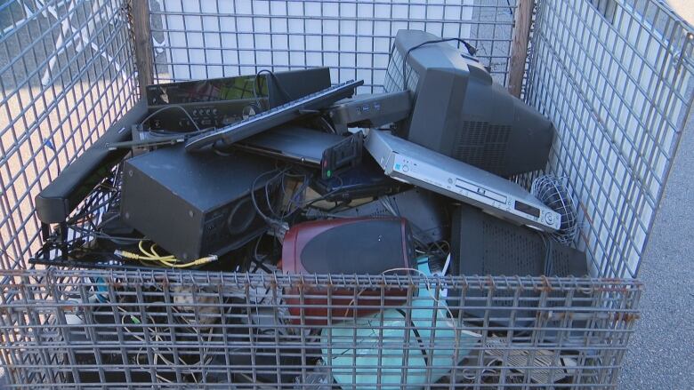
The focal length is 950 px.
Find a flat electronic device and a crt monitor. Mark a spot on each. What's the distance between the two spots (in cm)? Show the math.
Flat electronic device: pixel (458, 181), depth ~ 197.2 cm
Crt monitor: pixel (464, 108), depth ~ 215.9 cm
Gap in the image plane ~ 17.1 cm
Depth gap = 215.9 - 197.2 = 18.7 cm
Distance = sqrt(gap in the image plane**2 + depth gap**2) = sqrt(17.1**2 + 18.7**2) = 25.3 cm
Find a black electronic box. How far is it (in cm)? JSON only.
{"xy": [194, 200], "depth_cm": 183.7}
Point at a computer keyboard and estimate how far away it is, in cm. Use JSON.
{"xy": [275, 115], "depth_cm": 197.3}
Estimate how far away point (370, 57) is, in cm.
261.3
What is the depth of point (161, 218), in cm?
187.9
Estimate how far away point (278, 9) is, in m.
2.547
